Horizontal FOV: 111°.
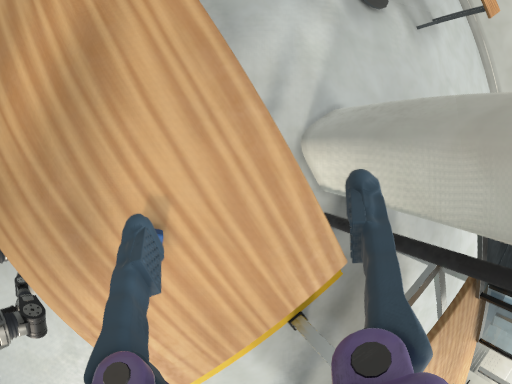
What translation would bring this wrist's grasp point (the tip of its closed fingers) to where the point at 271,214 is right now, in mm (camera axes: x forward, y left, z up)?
(480, -41, -41)

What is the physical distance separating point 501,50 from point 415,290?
3272 millimetres

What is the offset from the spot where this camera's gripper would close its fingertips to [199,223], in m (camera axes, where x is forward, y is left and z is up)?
(0.419, 0.117, -0.055)

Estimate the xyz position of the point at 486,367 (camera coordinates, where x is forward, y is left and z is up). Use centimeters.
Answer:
(355.2, -552.0, -420.3)

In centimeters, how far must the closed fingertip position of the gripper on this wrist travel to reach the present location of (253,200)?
45.7

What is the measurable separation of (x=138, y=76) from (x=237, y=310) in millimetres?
589

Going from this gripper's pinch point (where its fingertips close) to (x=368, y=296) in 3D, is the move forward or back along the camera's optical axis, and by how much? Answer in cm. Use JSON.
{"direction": "back", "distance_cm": 6.8}

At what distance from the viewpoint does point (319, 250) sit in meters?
0.687

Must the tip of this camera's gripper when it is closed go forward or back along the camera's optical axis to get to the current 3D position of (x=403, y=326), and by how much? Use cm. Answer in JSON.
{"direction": "back", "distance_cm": 8.3}

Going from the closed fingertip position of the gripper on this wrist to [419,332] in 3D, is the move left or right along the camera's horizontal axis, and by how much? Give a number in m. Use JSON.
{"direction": "right", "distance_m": 0.044}

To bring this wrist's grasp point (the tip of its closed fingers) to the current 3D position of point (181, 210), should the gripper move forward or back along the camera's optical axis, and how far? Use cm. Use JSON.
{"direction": "forward", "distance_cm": 40.1}

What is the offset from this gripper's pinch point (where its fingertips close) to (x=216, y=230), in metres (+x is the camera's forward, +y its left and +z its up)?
(0.436, 0.082, -0.073)

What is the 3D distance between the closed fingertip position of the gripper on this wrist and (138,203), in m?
0.434

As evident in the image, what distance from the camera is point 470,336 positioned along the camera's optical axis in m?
1.236

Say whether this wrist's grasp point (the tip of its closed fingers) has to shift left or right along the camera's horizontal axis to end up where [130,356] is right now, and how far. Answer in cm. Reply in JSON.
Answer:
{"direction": "left", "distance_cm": 3.0}

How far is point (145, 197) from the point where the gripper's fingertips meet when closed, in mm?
429

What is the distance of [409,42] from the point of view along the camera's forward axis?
166.7 cm

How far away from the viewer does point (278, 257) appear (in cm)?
64.2

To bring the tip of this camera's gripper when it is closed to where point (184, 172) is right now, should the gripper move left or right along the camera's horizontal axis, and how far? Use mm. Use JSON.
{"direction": "left", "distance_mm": 142}

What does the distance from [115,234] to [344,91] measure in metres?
1.483
